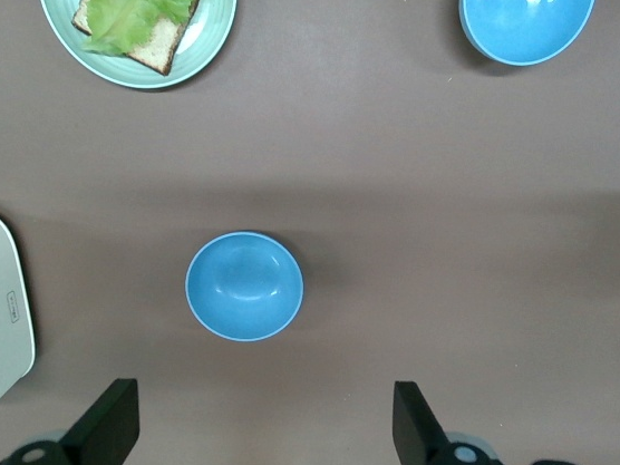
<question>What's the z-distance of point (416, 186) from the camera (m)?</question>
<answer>0.522 m.</answer>
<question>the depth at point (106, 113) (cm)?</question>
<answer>47.3 cm.</answer>
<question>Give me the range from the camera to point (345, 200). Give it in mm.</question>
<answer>521 mm.</answer>
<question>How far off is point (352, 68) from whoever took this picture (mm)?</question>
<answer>477 mm.</answer>
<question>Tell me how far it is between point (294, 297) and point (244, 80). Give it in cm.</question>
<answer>25.2 cm.</answer>
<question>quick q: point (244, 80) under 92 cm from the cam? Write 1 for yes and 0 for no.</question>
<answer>1</answer>
